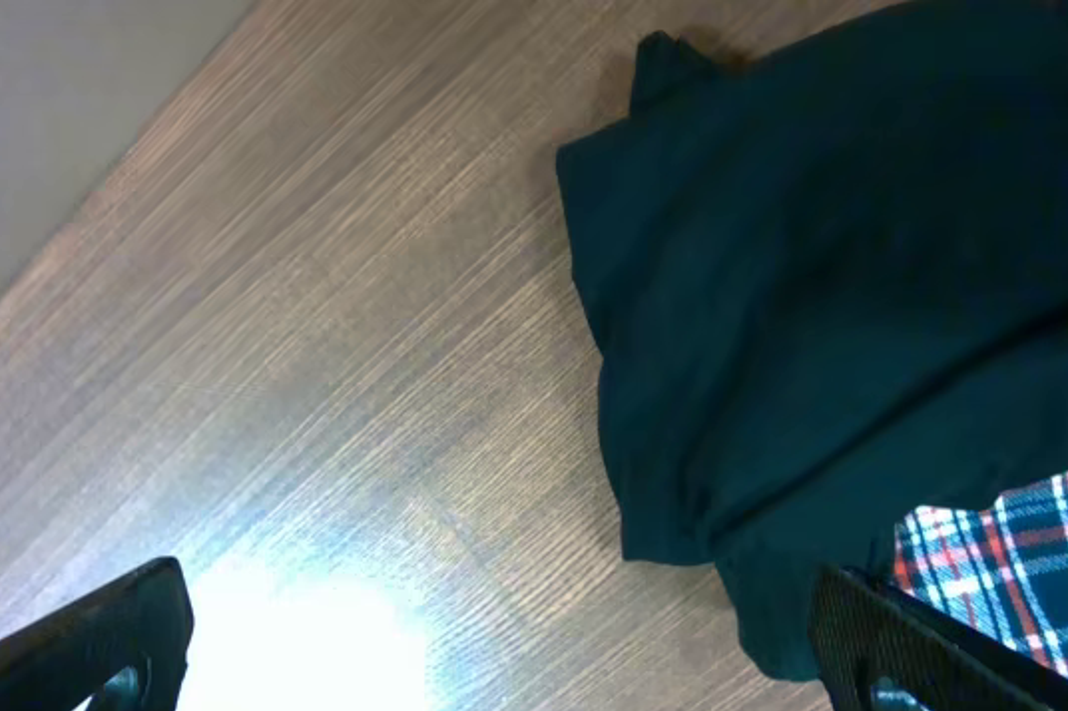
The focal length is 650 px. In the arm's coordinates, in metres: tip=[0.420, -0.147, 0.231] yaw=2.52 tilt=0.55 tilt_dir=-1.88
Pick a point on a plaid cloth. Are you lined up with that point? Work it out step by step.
Plaid cloth: at (1035, 568)
Going straight down, the gripper lands at: (601, 471)
Gap right in the picture ≈ 0.175 m
Gap up in the picture ≈ -0.032 m
Picture right, in the arm's axes = (cos(yaw), sin(yaw)) = (cos(2.52), sin(2.52)) = (-0.813, 0.582)
Picture up, in the arm's axes = (-sin(yaw), cos(yaw)) = (-0.582, -0.813)
Move = gap right × picture right + gap up × picture up = 0.175 × (-0.813, 0.582) + (-0.032) × (-0.582, -0.813) = (-0.124, 0.128) m
Target = tip + move = (0.420, -0.147) + (-0.124, 0.128) = (0.296, -0.019) m
Length of the move = √((-0.124)² + 0.128²) = 0.178 m
Lined up (within 0.02 m)? 0.178 ≥ 0.02, so no
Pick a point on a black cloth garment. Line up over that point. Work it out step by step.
Black cloth garment: at (863, 210)
Going straight down, the gripper lands at: (601, 471)
Gap right in the picture ≈ 0.103 m
Gap up in the picture ≈ 0.105 m
Picture right, in the arm's axes = (cos(yaw), sin(yaw)) = (cos(2.52), sin(2.52)) = (-0.813, 0.582)
Picture up, in the arm's axes = (-sin(yaw), cos(yaw)) = (-0.582, -0.813)
Move = gap right × picture right + gap up × picture up = 0.103 × (-0.813, 0.582) + 0.105 × (-0.582, -0.813) = (-0.145, -0.025) m
Target = tip + move = (0.420, -0.147) + (-0.145, -0.025) = (0.275, -0.172) m
Length of the move = √((-0.145)² + (-0.025)²) = 0.147 m
Lined up before the move (within 0.02 m)? 0.147 ≥ 0.02, so no
